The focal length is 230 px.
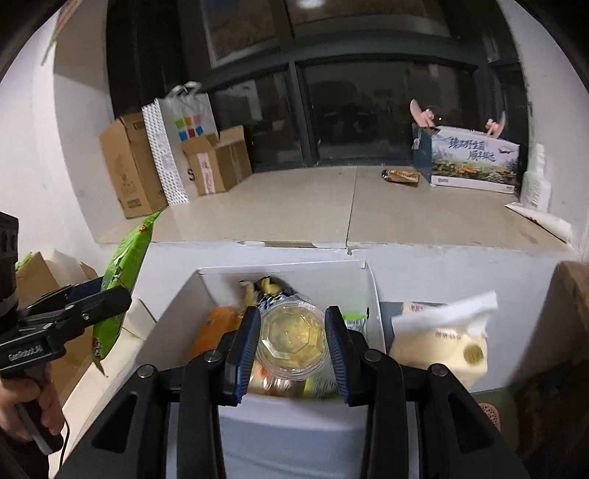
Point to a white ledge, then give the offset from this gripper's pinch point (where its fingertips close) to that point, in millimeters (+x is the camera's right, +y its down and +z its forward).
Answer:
(331,206), offset (88, -141, 343)

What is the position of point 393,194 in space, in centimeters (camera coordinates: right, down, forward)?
(24.3, -14.2, 48.1)

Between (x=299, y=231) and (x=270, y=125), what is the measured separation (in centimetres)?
61.8

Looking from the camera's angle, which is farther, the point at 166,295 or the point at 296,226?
the point at 166,295

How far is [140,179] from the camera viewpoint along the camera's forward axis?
25.07 inches

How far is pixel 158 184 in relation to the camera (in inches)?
27.80

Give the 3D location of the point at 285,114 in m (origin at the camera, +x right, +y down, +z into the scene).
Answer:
(-0.018, -0.536, 0.749)

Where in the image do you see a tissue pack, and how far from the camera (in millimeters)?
[441, 339], 212 millimeters

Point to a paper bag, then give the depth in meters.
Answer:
(176, 139), 0.643 meters

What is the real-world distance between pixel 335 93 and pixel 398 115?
239 millimetres

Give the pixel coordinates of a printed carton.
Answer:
[475,158]

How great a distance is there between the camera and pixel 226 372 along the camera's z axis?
0.074 meters

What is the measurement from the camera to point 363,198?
1.595 feet

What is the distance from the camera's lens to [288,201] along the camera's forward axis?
54.2 centimetres

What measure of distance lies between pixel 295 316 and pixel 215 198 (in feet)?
2.147

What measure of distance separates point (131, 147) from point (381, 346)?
0.864 m

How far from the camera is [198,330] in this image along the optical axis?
1.153 feet

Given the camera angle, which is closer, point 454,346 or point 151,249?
point 454,346

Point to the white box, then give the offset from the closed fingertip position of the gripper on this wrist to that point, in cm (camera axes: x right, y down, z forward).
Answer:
(283, 267), offset (-1.1, -1.7, 21.6)

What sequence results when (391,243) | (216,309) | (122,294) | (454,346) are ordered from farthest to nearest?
(216,309) → (391,243) → (454,346) → (122,294)

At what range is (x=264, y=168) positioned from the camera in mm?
892

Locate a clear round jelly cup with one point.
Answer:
(291,337)

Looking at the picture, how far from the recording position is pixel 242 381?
0.251 feet
